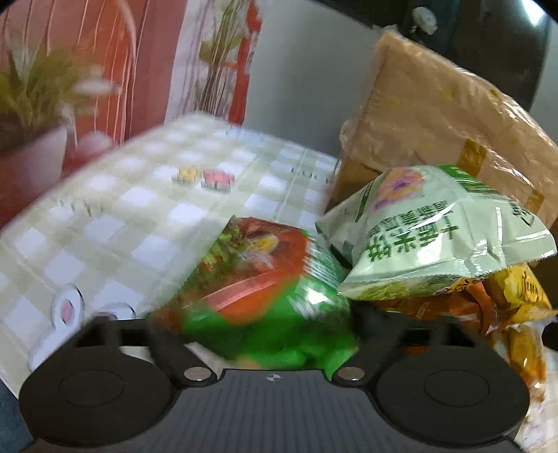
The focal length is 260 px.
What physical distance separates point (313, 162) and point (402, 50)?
288 millimetres

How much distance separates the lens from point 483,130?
17.0cm

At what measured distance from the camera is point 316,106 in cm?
127.8

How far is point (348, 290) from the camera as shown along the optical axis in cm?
11.5

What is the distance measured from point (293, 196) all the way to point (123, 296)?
9.37 inches

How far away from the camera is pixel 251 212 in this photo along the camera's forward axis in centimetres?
28.8

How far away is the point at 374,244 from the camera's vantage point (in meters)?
0.124

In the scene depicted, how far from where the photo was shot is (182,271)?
206mm

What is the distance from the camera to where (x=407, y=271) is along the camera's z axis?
0.112 metres

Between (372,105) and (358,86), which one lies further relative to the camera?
(358,86)

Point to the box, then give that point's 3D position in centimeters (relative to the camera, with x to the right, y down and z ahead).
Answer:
(446, 125), at (16.0, -10.1, 18.6)

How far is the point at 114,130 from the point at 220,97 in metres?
0.373

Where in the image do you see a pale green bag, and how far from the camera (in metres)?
[429,237], 0.118 metres

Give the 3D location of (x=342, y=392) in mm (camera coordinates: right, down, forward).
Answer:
(17, 39, 54)

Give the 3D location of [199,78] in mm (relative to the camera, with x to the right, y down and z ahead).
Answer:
(-177, -373, 517)

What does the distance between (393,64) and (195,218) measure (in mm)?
244

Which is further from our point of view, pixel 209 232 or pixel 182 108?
pixel 182 108

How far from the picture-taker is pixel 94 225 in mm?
214

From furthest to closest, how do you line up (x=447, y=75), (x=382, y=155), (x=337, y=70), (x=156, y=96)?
1. (x=337, y=70)
2. (x=156, y=96)
3. (x=382, y=155)
4. (x=447, y=75)
